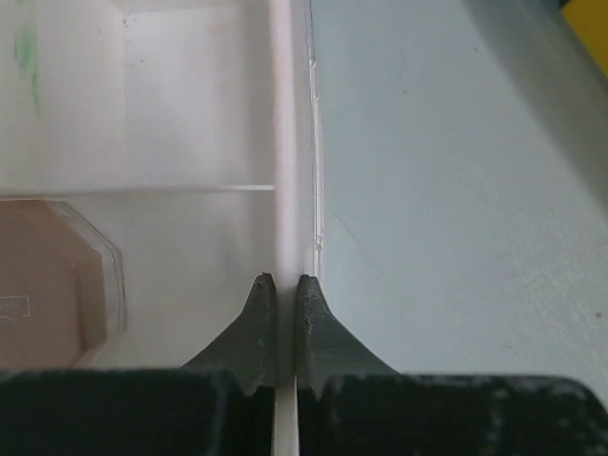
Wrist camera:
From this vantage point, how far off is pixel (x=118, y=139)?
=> approx. 30.3 cm
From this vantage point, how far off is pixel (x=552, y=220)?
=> approx. 34.0 cm
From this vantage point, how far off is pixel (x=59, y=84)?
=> approx. 27.8 cm
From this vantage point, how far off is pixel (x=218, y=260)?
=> approx. 28.6 cm
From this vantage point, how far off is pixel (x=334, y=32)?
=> approx. 34.3 cm
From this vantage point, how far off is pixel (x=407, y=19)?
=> approx. 33.8 cm
